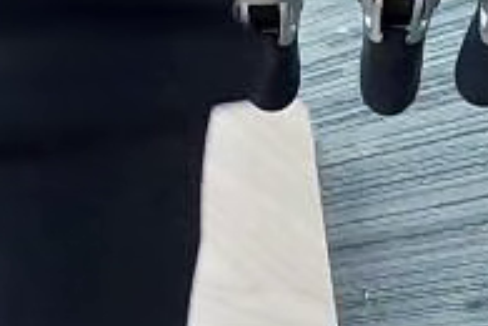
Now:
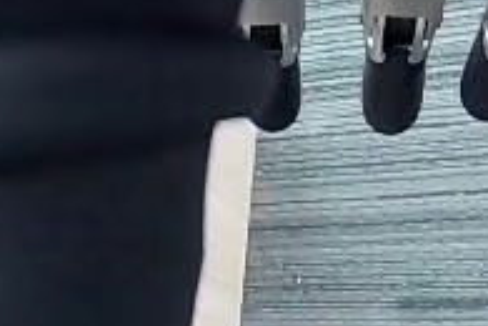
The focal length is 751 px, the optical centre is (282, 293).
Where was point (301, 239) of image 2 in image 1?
[365, 256]
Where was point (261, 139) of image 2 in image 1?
[319, 165]
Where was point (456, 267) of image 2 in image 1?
out of view
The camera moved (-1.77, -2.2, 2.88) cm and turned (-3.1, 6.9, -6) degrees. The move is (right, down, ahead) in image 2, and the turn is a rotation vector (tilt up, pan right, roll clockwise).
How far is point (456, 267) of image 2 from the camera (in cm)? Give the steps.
Match in image 1: out of view, so can't triangulate
Depth ~ 64.3 cm
